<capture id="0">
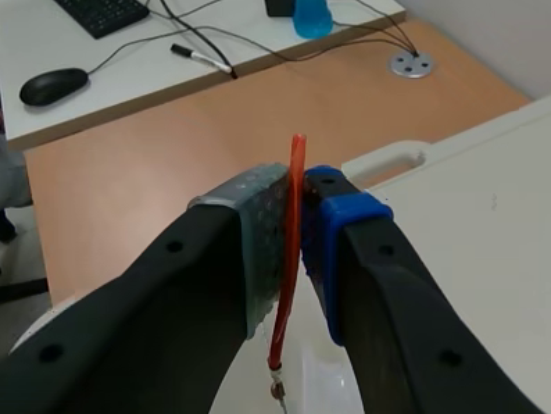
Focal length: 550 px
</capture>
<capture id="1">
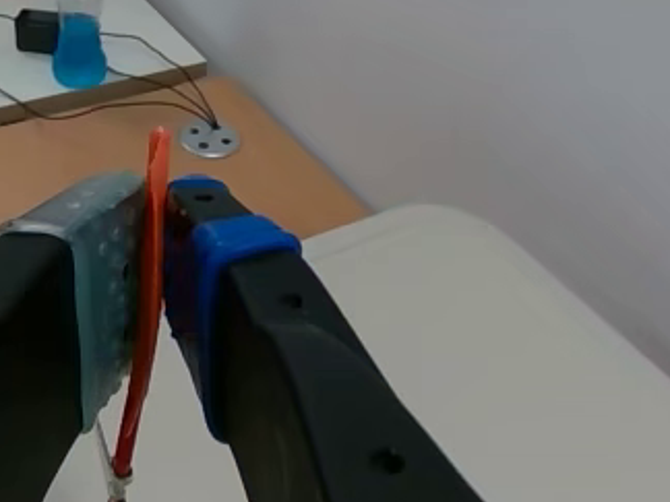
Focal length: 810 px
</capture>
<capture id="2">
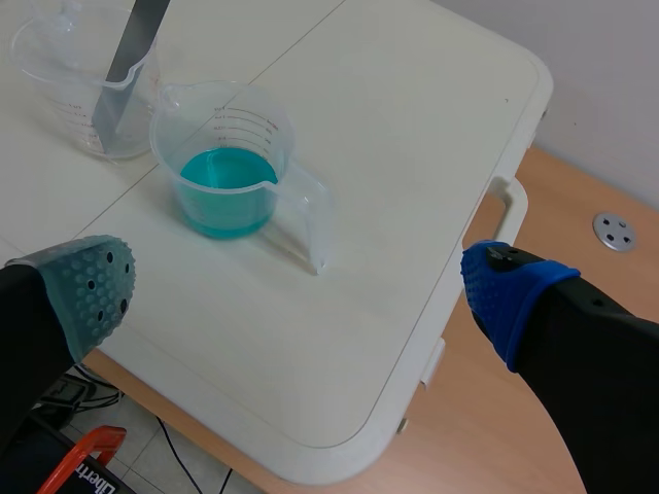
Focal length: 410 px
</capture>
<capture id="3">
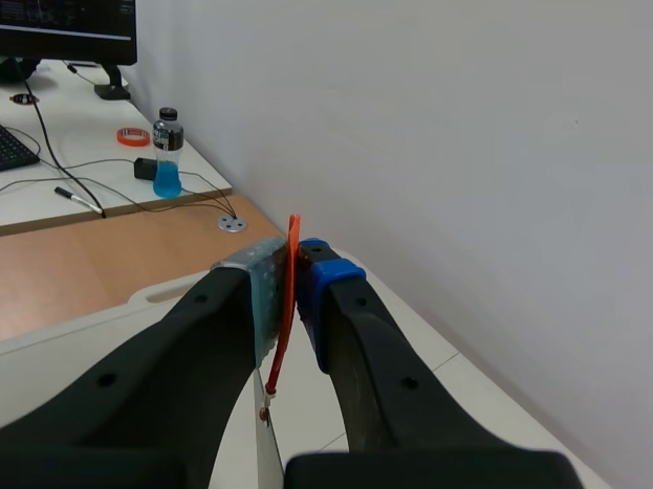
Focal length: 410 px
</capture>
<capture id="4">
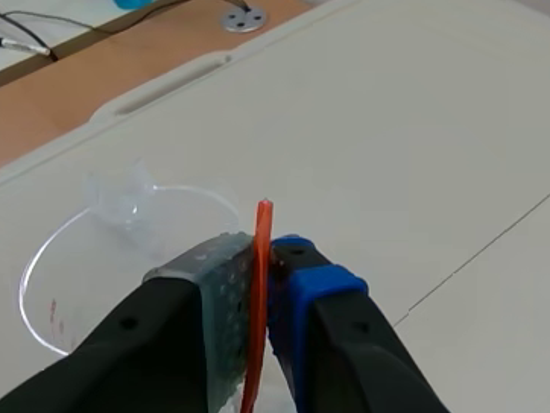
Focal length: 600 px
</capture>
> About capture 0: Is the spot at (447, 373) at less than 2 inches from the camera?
nope
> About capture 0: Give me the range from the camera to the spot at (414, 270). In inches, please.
3.3 inches
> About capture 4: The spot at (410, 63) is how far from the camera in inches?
18.0 inches
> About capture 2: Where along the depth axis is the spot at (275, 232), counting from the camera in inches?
13.3 inches
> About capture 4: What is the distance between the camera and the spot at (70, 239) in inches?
14.7 inches
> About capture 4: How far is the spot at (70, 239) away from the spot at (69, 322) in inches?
2.4 inches
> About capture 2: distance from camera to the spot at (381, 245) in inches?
13.8 inches
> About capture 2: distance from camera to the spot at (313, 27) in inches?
18.2 inches
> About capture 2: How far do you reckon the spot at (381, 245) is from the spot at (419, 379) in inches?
4.5 inches
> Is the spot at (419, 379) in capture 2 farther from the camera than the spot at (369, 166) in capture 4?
nope
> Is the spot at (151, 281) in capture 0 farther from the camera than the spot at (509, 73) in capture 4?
nope
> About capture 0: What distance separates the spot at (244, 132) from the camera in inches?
31.4 inches
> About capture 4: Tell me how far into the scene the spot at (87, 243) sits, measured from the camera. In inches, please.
14.5 inches
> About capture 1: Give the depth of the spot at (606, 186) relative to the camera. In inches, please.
27.1 inches
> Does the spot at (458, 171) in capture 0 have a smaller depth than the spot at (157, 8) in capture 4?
yep
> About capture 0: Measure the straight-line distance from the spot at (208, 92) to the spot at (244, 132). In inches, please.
4.8 inches
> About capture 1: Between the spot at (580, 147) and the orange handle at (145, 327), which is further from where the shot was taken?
the spot at (580, 147)
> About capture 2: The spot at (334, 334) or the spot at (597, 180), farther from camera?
the spot at (597, 180)
